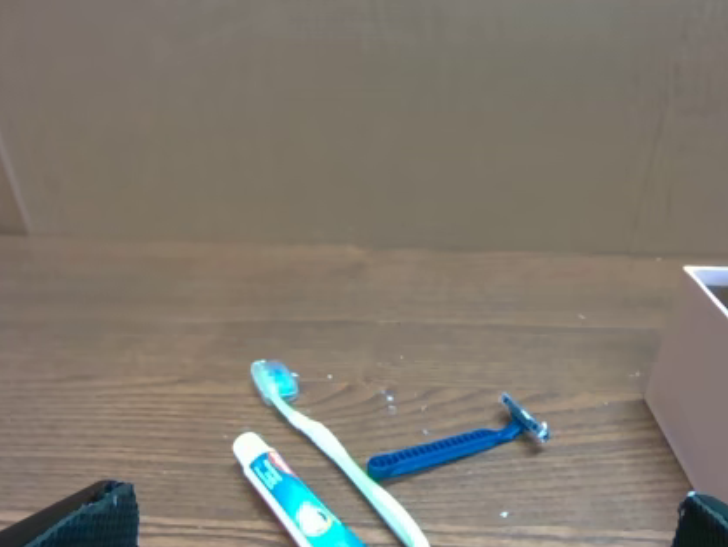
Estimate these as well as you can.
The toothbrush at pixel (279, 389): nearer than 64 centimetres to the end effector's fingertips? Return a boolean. true
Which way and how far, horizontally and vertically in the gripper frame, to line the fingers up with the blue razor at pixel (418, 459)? right by 9 millimetres and down by 144 millimetres
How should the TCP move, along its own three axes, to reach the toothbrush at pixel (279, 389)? left by 83 millimetres, down by 138 millimetres and forward by 247 millimetres
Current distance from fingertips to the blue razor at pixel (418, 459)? 234 millimetres
